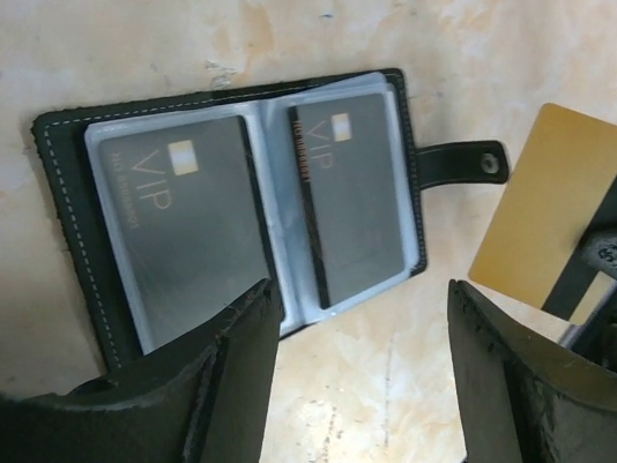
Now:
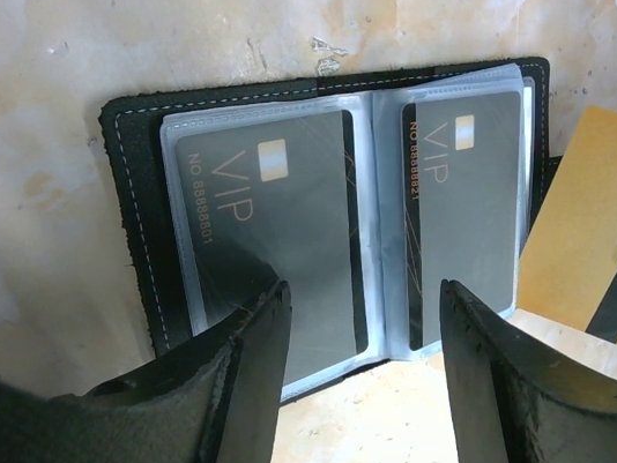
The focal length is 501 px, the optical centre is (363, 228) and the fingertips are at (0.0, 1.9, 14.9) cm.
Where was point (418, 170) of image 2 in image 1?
[306, 158]
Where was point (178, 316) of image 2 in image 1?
[113, 292]
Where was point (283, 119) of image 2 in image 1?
[188, 123]
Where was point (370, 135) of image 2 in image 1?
[263, 135]
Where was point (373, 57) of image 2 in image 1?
[258, 74]
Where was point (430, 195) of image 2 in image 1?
[319, 179]
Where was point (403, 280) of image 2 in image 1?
[306, 252]
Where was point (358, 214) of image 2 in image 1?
[262, 200]
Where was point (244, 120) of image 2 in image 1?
[155, 125]
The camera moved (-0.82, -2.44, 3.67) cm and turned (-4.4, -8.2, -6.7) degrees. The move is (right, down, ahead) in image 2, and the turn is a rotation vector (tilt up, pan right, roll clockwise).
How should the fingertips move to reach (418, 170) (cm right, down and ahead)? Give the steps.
Match in image 1: (306, 158)
Lens distortion: small
Corrected for the turn = (306, 158) rotated by (4.4, 8.2, 6.7) degrees = (388, 117)
Disparity in y = 117 - 170 = -53 px
Pixels from centre = 117 - 228 = -111 px
Depth = (focal length · move down - pixels from centre · move ahead) / disparity = (501 · (-2.44) - (-111) · 3.67) / (-53) = (-1222.44 - (-407.37)) / (-53) = -815.07 / (-53) = 15.4 cm
Right of the camera = (x - centre x) · depth / focal length = (418 - 363) · 15.4 / 501 = 1.7 cm
Down from the camera = (y - centre y) · depth / focal length = (170 - 228) · 15.4 / 501 = -1.8 cm
Offset = (right, down, depth) - fingertips = (1.7, -1.8, 15.4) - (0.0, 1.9, 14.9) = (1.7, -3.7, 0.5) cm
Is that point where the fingertips would close? no
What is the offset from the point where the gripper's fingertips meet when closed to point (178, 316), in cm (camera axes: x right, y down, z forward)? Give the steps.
Match in image 1: (113, 292)
Lens distortion: small
Corrected for the turn = (113, 292) rotated by (4.4, 8.2, 6.7) degrees = (195, 227)
Disparity in y = 227 - 316 = -89 px
Pixels from centre = 227 - 228 = -1 px
Depth = (focal length · move down - pixels from centre · move ahead) / disparity = (501 · (-2.44) - (-1) · 3.67) / (-89) = (-1222.44 - (-3.67)) / (-89) = -1218.77 / (-89) = 13.7 cm
Right of the camera = (x - centre x) · depth / focal length = (178 - 363) · 13.7 / 501 = -5.1 cm
Down from the camera = (y - centre y) · depth / focal length = (316 - 228) · 13.7 / 501 = 2.4 cm
Offset = (right, down, depth) - fingertips = (-5.1, 2.4, 13.7) - (0.0, 1.9, 14.9) = (-5.1, 0.5, -1.2) cm
Is that point where the fingertips would close? no
